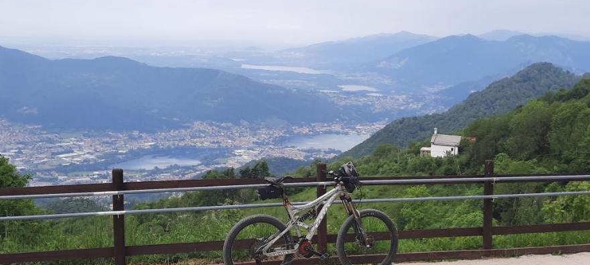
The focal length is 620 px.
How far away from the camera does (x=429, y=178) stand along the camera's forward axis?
6.81 meters

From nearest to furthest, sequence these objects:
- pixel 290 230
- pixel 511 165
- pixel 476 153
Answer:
pixel 290 230, pixel 511 165, pixel 476 153

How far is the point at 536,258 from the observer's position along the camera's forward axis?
23.1 ft

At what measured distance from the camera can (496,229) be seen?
7.20 meters

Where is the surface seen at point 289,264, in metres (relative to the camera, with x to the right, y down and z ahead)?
(-0.06, 1.32, 6.16)

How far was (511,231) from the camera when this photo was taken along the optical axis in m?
7.24

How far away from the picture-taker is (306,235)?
20.2 ft

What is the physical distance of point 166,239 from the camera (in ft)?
23.4

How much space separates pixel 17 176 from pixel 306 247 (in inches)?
639

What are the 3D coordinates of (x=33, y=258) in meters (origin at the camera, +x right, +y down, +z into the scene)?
(-2.56, 1.24, 6.11)

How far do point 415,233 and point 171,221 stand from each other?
9.85ft

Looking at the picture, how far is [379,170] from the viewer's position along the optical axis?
56446 millimetres

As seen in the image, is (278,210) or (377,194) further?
(377,194)

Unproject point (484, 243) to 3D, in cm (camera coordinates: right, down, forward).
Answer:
(219, 129, 714)

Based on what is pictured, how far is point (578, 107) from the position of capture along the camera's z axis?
212 feet

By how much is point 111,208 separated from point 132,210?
25 centimetres

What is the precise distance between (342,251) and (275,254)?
69cm

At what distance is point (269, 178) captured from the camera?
619cm

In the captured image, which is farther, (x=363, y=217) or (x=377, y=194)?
(x=377, y=194)

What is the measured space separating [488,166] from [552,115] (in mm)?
68893

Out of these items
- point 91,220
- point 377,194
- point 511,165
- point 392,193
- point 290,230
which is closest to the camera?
point 290,230

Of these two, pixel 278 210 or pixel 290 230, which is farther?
pixel 278 210

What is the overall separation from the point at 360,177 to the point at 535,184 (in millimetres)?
33045
